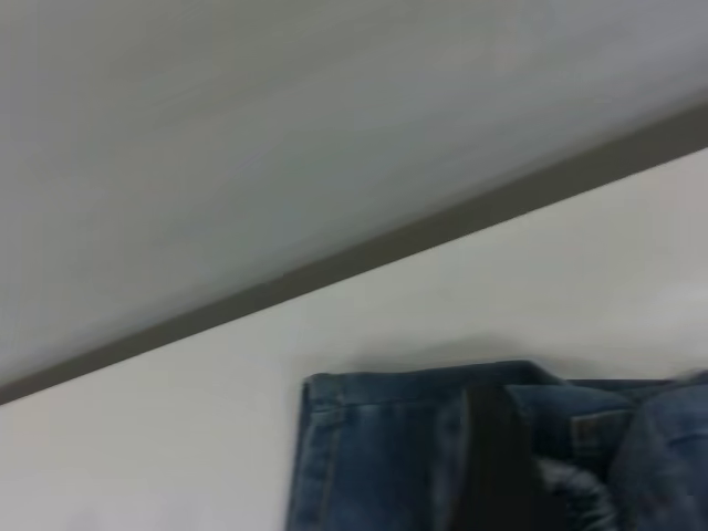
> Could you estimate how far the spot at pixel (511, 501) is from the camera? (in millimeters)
86
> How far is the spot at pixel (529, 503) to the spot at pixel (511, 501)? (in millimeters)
2
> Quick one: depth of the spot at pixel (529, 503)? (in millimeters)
86
